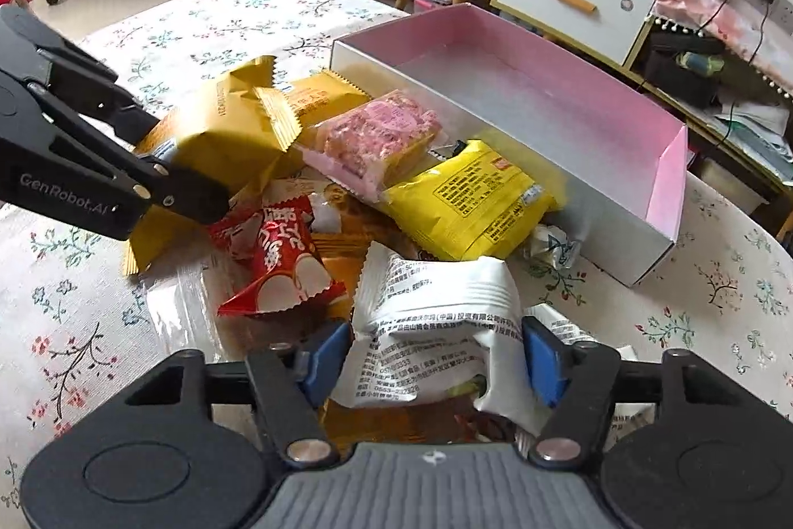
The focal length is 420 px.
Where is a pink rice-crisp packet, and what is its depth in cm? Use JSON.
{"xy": [380, 138], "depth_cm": 19.2}
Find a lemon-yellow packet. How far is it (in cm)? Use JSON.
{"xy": [471, 206], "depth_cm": 18.5}
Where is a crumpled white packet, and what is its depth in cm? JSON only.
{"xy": [437, 331], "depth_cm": 11.6}
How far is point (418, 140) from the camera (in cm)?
20.9
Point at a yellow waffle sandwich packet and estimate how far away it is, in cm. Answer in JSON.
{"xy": [227, 133], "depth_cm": 15.1}
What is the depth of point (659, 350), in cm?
21.4
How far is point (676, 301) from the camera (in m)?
0.245
